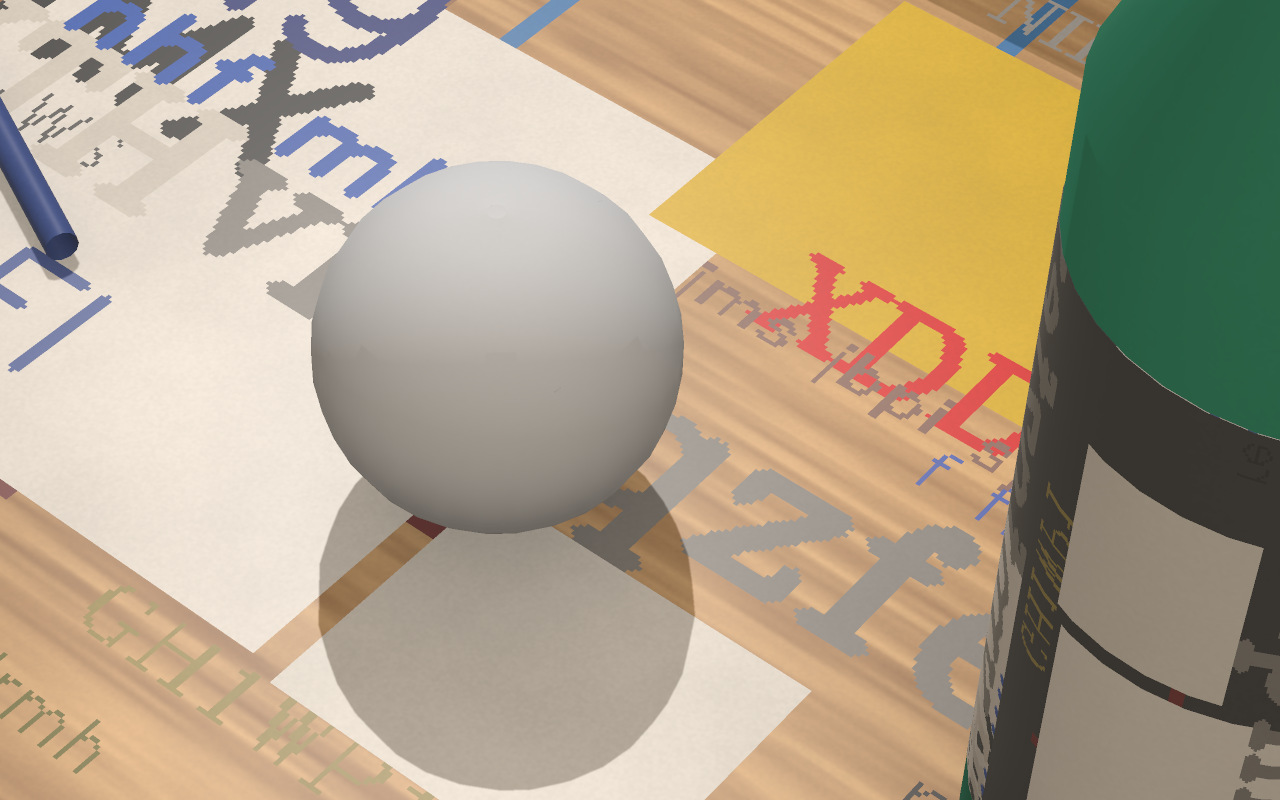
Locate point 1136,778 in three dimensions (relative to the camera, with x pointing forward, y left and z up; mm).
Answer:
(361, -57, -44)

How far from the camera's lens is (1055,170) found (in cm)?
50.6

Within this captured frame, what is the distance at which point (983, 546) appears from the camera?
1.477 ft

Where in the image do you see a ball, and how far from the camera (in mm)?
[497, 347], 412 mm

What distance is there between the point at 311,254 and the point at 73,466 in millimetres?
55

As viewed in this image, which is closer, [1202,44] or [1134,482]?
[1202,44]

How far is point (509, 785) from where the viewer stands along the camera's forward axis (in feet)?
1.37

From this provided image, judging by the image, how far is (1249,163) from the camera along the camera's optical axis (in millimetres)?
301

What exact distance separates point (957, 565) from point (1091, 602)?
9.9cm

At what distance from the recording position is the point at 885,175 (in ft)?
1.65

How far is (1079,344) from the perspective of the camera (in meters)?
0.33

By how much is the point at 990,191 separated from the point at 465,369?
0.404ft

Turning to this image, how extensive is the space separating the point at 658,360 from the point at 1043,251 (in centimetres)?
9.3

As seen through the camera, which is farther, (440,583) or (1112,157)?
(440,583)

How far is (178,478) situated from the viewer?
455 millimetres

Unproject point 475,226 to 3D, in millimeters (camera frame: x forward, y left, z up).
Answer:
(418, 22, 23)

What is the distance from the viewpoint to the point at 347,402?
423 millimetres
